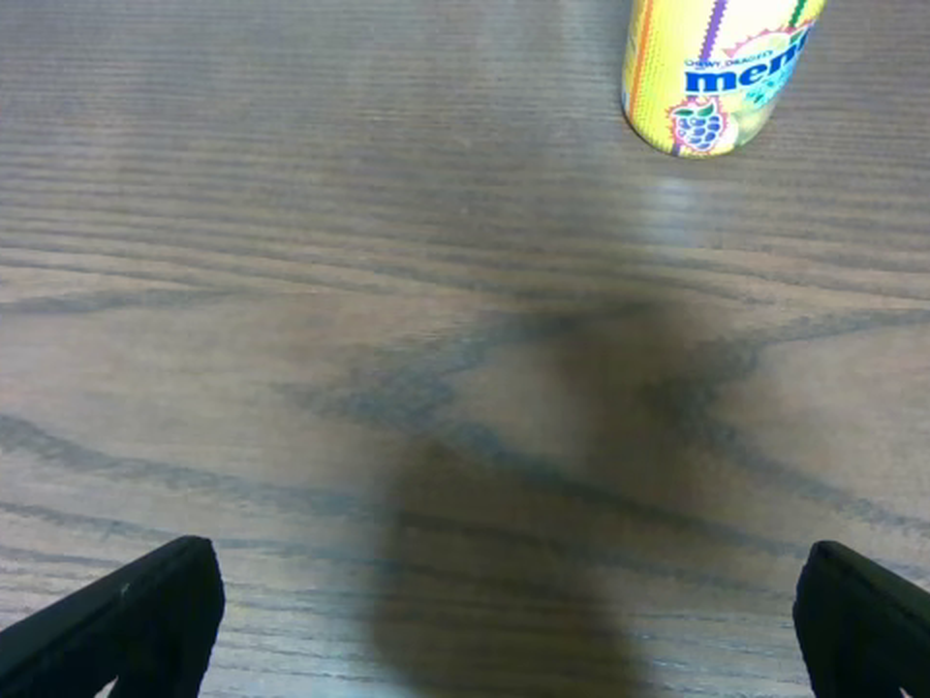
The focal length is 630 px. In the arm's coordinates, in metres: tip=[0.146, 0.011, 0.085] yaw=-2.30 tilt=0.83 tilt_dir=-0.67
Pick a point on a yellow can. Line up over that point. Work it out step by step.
Yellow can: at (715, 49)
Going straight down, the gripper lands at: (516, 581)
Error right in the picture ≈ 0.061 m
Error up in the picture ≈ 0.148 m
Picture right, in the arm's axes = (cos(yaw), sin(yaw)) = (cos(-2.30), sin(-2.30)) = (-0.666, -0.746)
Picture up, in the arm's axes = (-sin(yaw), cos(yaw)) = (0.746, -0.666)
Move = error right × picture right + error up × picture up = 0.061 × (-0.666, -0.746) + 0.148 × (0.746, -0.666) = (0.070, -0.144) m
Goal = tip + move = (0.146, 0.011) + (0.070, -0.144) = (0.216, -0.133) m
Length of the move = √(0.070² + (-0.144)²) = 0.160 m
Lined up before the move (within 0.02 m)? 0.160 ≥ 0.02, so no
